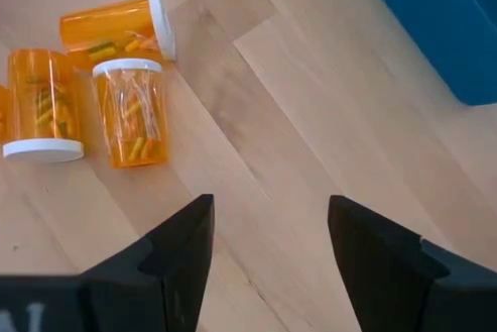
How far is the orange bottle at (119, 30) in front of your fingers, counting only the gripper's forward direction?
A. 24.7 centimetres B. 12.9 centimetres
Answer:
B
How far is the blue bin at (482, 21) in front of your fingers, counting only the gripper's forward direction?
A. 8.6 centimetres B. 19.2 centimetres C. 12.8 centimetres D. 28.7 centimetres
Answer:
C
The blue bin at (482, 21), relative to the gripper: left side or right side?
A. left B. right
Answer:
B
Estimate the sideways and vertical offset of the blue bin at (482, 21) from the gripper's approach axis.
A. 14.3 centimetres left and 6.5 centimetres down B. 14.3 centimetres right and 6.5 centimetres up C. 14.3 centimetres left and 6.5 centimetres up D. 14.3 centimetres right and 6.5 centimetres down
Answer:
B
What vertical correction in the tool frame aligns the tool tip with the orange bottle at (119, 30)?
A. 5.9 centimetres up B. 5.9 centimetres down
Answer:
A
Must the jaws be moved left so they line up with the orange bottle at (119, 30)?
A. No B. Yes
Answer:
B
